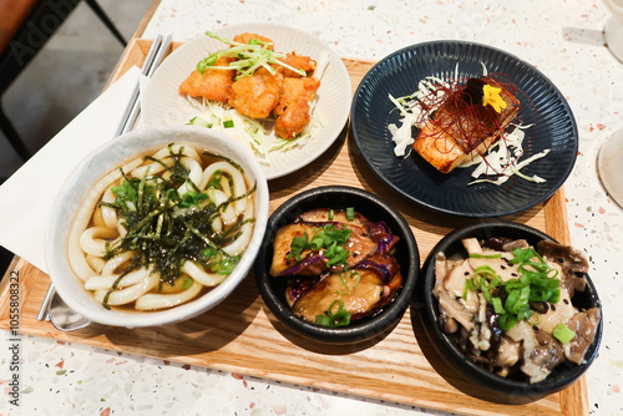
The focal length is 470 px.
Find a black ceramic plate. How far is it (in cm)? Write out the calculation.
Pixel: (456, 181)
Edge pixels: (354, 101), (573, 158)
Size in pixels = √((573 - 354)² + (158 - 101)²) = 226 px
Physical size ≈ 17.4 cm
Depth = focal length · physical size / size in pixels = 470 · 17.4 / 226 = 36.2 cm
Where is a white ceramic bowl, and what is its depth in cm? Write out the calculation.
Pixel: (105, 166)
Edge pixels: (55, 283), (247, 151)
Size in pixels = √((247 - 55)² + (283 - 151)²) = 233 px
Physical size ≈ 13.1 cm
Depth = focal length · physical size / size in pixels = 470 · 13.1 / 233 = 26.4 cm
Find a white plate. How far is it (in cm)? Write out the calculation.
Pixel: (283, 42)
Edge pixels: (153, 77), (348, 102)
Size in pixels = √((348 - 153)² + (102 - 77)²) = 197 px
Physical size ≈ 15.7 cm
Depth = focal length · physical size / size in pixels = 470 · 15.7 / 197 = 37.5 cm
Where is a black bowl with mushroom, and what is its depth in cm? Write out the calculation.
Pixel: (510, 310)
Edge pixels: (436, 245), (582, 373)
Size in pixels = √((582 - 436)² + (373 - 245)²) = 194 px
Physical size ≈ 10.8 cm
Depth = focal length · physical size / size in pixels = 470 · 10.8 / 194 = 26.2 cm
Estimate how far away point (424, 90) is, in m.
0.385
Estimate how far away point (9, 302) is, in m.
0.303
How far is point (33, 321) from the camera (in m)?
0.297
